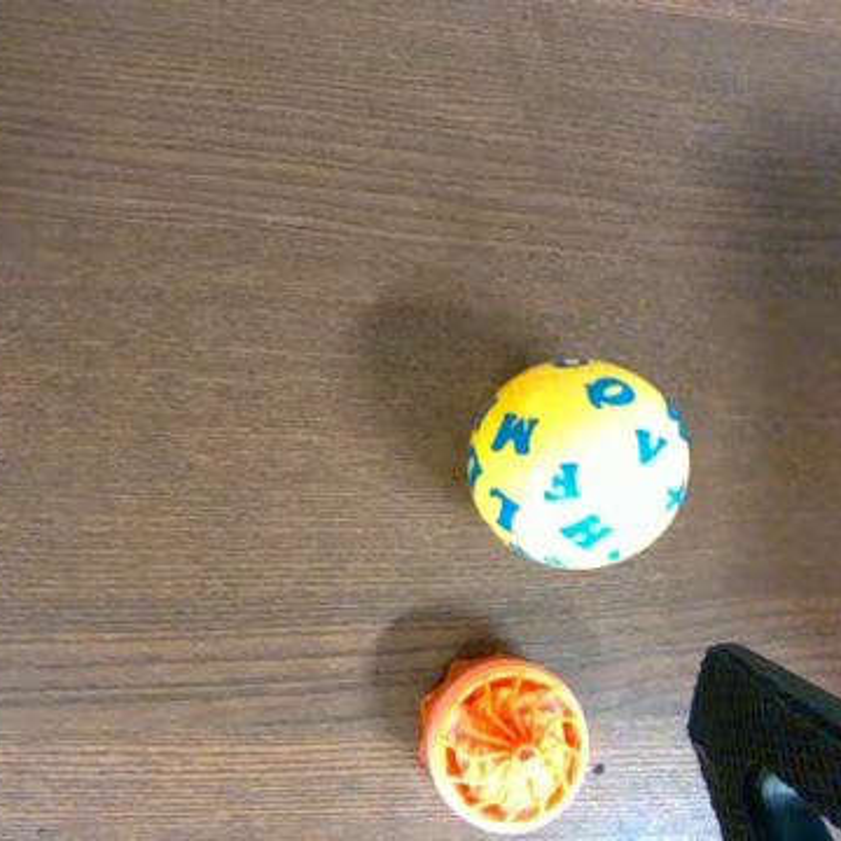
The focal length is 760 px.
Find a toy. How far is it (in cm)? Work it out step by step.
Location: (503, 713)
Opposite edges: (421, 745), (587, 745)
Span in the image = 587 - 421 = 166 px
Real span ≈ 5.3 cm
Depth = focal length * real span / span in the image = 760 * 5.3 / 166 = 24.3 cm
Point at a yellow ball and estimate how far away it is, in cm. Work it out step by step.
Location: (580, 456)
Opposite edges: (468, 464), (687, 464)
Span in the image = 687 - 468 = 219 px
Real span ≈ 6.3 cm
Depth = focal length * real span / span in the image = 760 * 6.3 / 219 = 21.9 cm
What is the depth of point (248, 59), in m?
0.281
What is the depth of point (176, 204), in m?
0.270
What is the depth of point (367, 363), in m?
0.272
